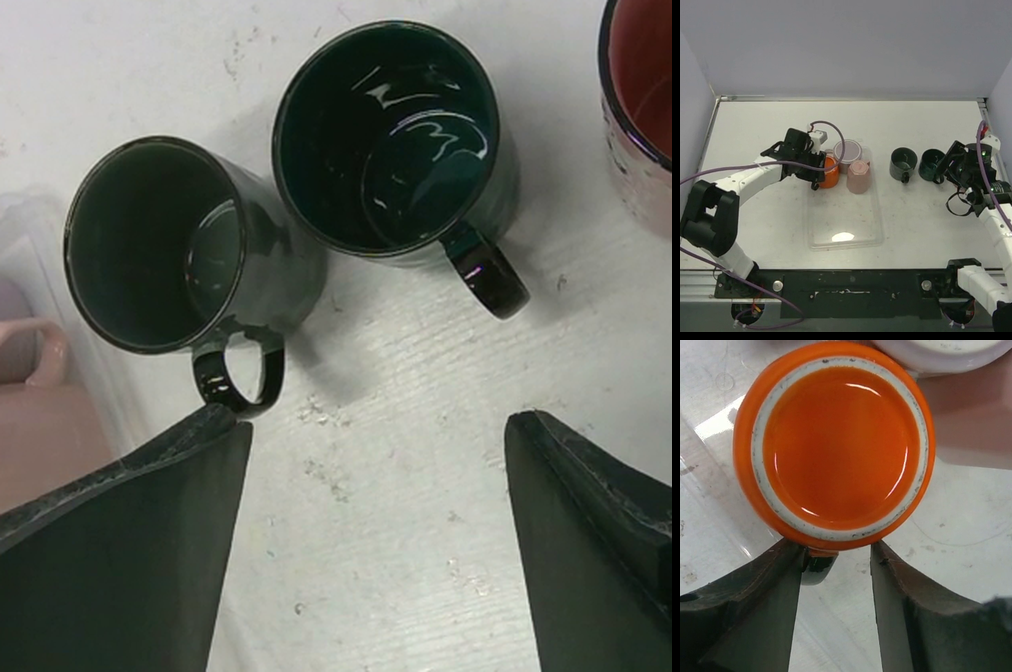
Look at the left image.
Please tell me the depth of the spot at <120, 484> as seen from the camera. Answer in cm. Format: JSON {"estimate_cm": 9.7}
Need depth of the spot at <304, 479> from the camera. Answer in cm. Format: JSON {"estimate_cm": 35.7}
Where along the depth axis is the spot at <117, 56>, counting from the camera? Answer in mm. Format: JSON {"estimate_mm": 407}
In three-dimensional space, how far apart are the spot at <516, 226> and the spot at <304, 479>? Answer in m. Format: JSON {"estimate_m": 0.165}
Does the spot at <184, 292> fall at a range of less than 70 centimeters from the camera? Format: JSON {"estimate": true}
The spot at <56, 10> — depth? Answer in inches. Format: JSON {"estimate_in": 16.8}
